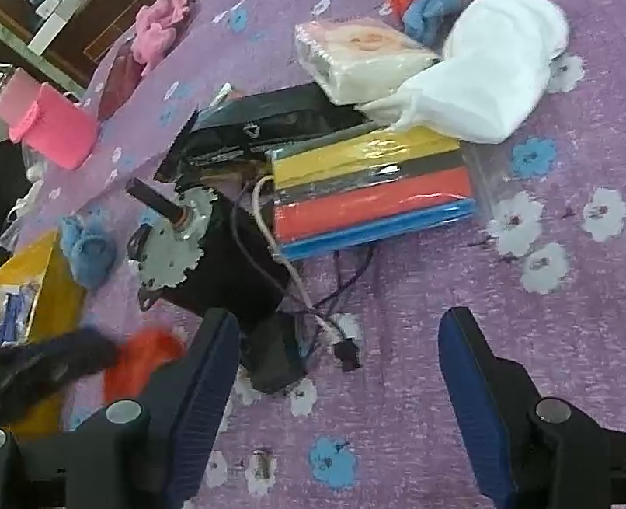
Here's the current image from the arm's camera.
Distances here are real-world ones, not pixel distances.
(1) I'd like to know the distance between the spot at <244, 141> and the spot at <316, 194>.
Solution: 8.1 cm
(2) camera to the spot at <341, 285> distance pls
Solution: 21.2 cm
(3) Give an estimate of the distance between the spot at <341, 285> and the spot at <516, 432>.
Solution: 14.1 cm
(4) Let me check the distance from the spot at <598, 228> to the spot at <309, 158>.
Solution: 12.1 cm
(5) Okay, the spot at <316, 194> versus the spot at <244, 141>: which one's closer to the camera?
Solution: the spot at <316, 194>
(6) From where the camera stands, is the spot at <309, 158> or the spot at <516, 432> closer?
Solution: the spot at <516, 432>
(7) Camera-to-spot at <415, 411> range?
Solution: 16.5 cm
